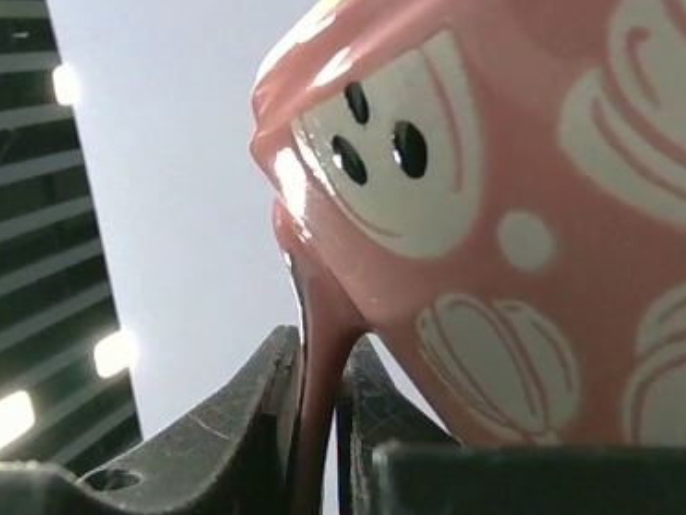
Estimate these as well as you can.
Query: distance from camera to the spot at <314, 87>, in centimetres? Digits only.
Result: 9.9
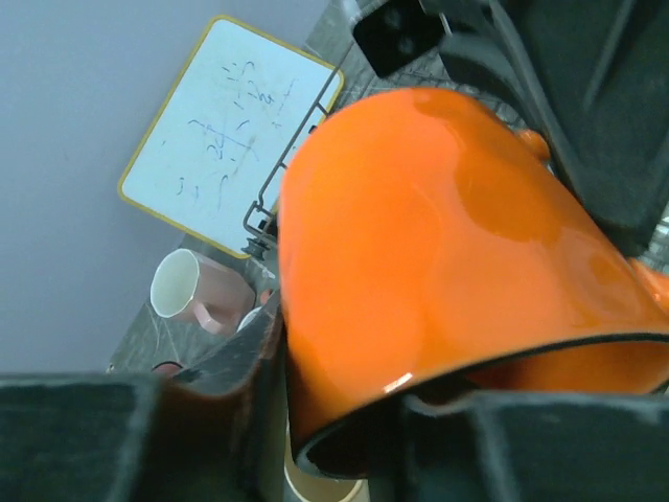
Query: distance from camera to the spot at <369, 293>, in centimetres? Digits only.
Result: 9.0
